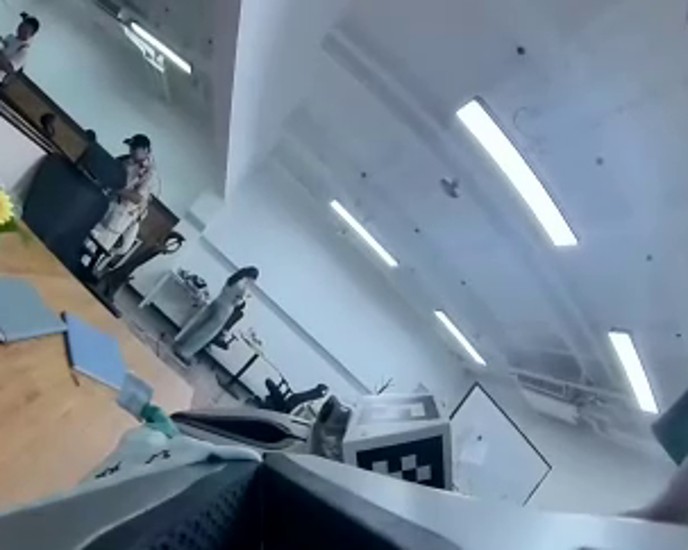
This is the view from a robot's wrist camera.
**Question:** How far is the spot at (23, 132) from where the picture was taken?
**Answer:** 0.75 metres

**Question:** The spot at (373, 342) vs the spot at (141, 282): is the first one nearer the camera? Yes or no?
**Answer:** no

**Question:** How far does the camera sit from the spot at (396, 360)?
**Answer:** 5.65 metres

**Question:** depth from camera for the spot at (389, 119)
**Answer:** 3.35 metres

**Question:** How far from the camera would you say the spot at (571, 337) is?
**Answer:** 4.04 metres

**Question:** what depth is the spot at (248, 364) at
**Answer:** 4.81 metres

